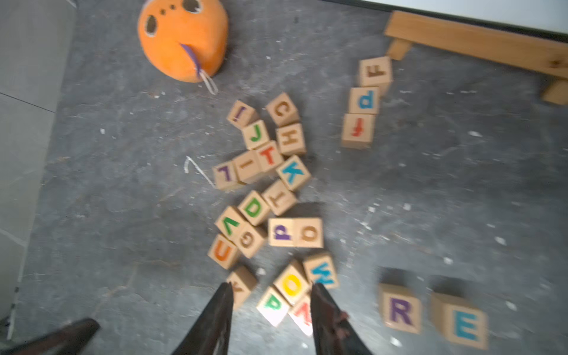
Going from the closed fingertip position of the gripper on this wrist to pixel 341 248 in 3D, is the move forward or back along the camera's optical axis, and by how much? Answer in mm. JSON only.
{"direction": "forward", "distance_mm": 142}

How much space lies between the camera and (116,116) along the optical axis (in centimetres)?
36.6

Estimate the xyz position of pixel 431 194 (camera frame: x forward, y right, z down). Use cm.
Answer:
(22.0, 17.4, 1.7)

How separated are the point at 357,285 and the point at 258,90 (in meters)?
0.27

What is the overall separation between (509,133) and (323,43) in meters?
0.23

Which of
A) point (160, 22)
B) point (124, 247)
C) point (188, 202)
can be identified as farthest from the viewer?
point (124, 247)

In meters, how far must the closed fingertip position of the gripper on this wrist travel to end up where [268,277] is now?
0.17

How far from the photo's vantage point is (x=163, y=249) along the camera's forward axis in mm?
303

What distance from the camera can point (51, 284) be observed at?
0.36m

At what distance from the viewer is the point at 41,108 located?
44.8cm

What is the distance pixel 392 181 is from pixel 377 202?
28 millimetres

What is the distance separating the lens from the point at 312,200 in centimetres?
25.3

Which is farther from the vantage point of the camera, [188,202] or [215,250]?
[188,202]

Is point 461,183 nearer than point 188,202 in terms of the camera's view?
Yes

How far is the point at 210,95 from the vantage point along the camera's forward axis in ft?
1.03

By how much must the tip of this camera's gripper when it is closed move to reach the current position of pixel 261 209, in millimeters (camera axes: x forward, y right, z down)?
(143, -17, -15)

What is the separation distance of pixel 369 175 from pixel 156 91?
0.36 m

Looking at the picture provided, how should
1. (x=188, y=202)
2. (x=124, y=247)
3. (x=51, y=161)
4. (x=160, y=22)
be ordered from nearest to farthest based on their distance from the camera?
(x=160, y=22), (x=188, y=202), (x=124, y=247), (x=51, y=161)

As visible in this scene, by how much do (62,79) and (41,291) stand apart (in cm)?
39.7

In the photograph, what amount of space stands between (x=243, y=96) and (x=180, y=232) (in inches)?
8.36

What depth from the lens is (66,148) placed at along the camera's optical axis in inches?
15.47

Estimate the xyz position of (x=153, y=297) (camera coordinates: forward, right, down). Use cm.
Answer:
(29.8, -18.2, 16.8)

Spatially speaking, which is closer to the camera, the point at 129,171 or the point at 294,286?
the point at 294,286

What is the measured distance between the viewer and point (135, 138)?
34.6 centimetres

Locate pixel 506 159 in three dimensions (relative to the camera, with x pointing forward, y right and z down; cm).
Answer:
(20.6, 24.2, -1.8)

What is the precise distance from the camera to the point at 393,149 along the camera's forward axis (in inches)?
9.28

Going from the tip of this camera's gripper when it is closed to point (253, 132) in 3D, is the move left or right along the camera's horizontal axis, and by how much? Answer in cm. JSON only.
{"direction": "left", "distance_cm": 2.7}
